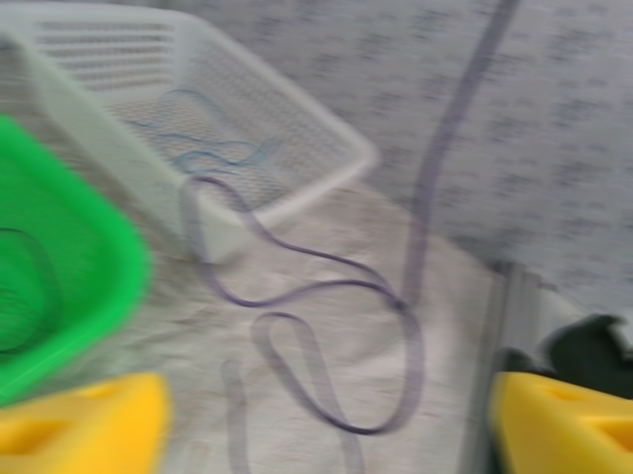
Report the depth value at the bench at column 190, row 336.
362mm.
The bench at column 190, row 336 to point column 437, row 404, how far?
247mm.
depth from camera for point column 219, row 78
584mm.
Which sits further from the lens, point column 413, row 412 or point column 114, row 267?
Point column 413, row 412.
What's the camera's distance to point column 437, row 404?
417mm.
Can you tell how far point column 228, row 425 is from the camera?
321mm.
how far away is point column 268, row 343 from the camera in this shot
388mm.
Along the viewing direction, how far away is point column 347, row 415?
368mm.
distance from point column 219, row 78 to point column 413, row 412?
483mm.
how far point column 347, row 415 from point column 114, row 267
228mm.
